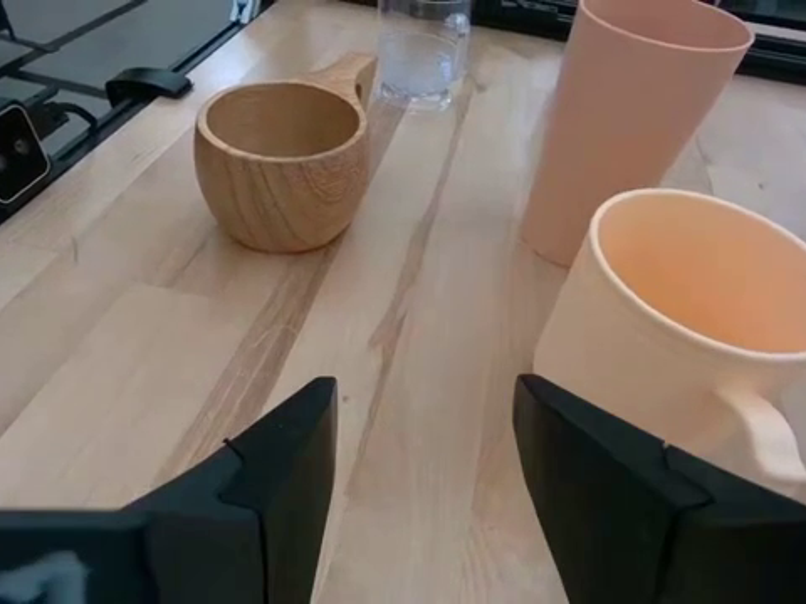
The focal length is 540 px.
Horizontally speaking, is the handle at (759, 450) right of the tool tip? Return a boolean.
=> True
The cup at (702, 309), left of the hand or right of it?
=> Right.
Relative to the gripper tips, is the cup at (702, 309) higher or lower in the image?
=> Higher.
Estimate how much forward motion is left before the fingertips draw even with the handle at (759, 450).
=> 3.1 cm.
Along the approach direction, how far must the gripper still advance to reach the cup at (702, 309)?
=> 11.6 cm.
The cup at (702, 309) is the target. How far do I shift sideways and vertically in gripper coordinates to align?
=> 12.9 cm to the right, 2.6 cm down.
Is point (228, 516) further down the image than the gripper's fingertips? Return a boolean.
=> True.
